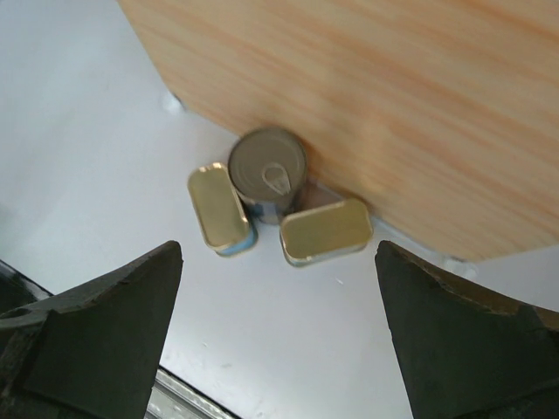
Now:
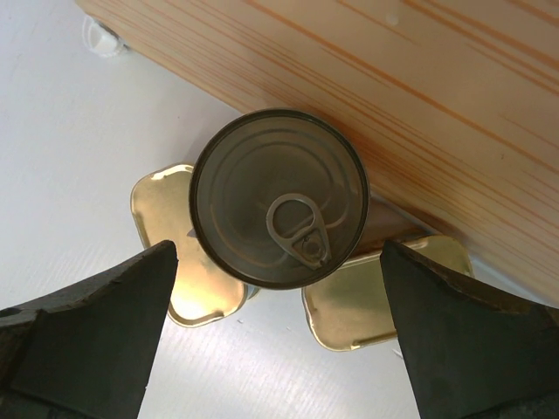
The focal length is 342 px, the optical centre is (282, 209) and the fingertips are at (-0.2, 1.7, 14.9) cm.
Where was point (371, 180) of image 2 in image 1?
[316, 173]
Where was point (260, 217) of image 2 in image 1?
[259, 174]
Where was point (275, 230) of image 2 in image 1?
[266, 179]
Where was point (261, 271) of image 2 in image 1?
[259, 196]
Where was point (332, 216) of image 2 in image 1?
[291, 172]
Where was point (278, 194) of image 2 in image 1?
[267, 164]
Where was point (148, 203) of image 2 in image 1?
[197, 184]
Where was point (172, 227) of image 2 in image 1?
[210, 196]
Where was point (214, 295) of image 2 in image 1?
[232, 231]
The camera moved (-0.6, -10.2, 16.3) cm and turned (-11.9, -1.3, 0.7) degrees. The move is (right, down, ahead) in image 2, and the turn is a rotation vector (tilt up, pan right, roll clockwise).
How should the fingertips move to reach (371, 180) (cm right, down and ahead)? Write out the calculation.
In image 1: (316, 173)
Lens distortion: small
Corrected for the turn = (316, 173) rotated by (11.9, 1.3, -0.7) degrees = (325, 98)
Parallax in y = 98 − 180 = -82 px
Pixels from centre = 98 − 209 = -111 px
Depth = (focal length × move down − pixels from centre × move ahead) / parallax = (342 × (-10.2) − (-111) × 16.3) / (-82) = (-3488.4 − (-1809.3)) / (-82) = -1679.1 / (-82) = 20.5 cm
Right of the camera = (x − centre x) × depth / focal length = (371 − 282) × 20.5 / 342 = 5.3 cm
Down from the camera = (y − centre y) × depth / focal length = (180 − 209) × 20.5 / 342 = -1.7 cm
Offset = (right, down, depth) − fingertips = (5.3, -1.7, 20.5) − (-0.2, 1.7, 14.9) = (5.5, -3.4, 5.6) cm
Would closing now pinch that exact spot? no
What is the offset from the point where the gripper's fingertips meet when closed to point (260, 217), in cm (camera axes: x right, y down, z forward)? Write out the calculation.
In image 1: (259, 174)
Lens distortion: small
Corrected for the turn = (259, 174) rotated by (11.9, 1.3, -0.7) degrees = (265, 100)
Parallax in y = 100 − 217 = -117 px
Pixels from centre = 100 − 209 = -109 px
Depth = (focal length × move down − pixels from centre × move ahead) / parallax = (342 × (-10.2) − (-109) × 16.3) / (-117) = (-3488.4 − (-1776.7)) / (-117) = -1711.7 / (-117) = 14.6 cm
Right of the camera = (x − centre x) × depth / focal length = (260 − 282) × 14.6 / 342 = -0.9 cm
Down from the camera = (y − centre y) × depth / focal length = (217 − 209) × 14.6 / 342 = 0.3 cm
Offset = (right, down, depth) − fingertips = (-0.9, 0.3, 14.6) − (-0.2, 1.7, 14.9) = (-0.7, -1.4, -0.3) cm
Would closing now pinch that exact spot? maybe
